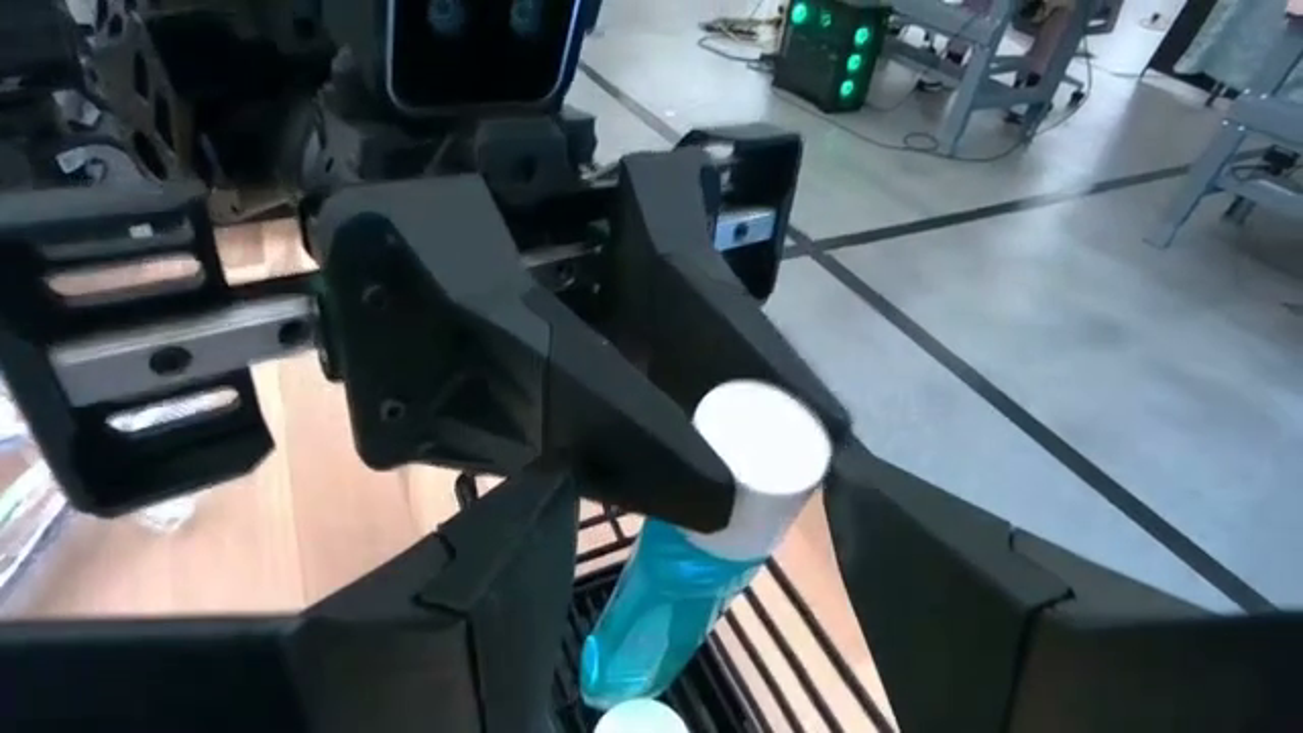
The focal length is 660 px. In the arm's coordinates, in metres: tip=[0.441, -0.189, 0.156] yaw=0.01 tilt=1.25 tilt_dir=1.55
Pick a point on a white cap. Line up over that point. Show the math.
White cap: pixel (766, 436)
Going straight down, the gripper lands at: (712, 472)
Gap right in the picture ≈ 0.007 m
Gap up in the picture ≈ 0.000 m
Picture right, in the arm's axes = (cos(yaw), sin(yaw)) = (cos(0.01), sin(0.01)) = (1.000, 0.010)
Picture up, in the arm's axes = (-sin(yaw), cos(yaw)) = (-0.010, 1.000)
Move = gap right × picture right + gap up × picture up = 0.007 × (1.000, 0.010) + 0.000 × (-0.010, 1.000) = (0.007, 0.000) m
Target = tip + move = (0.441, -0.189) + (0.007, 0.000) = (0.448, -0.189) m
Length of the move = √(0.007² + 0.000²) = 0.007 m
Lined up before the move (within 0.02 m)? 0.007 < 0.02, so yes
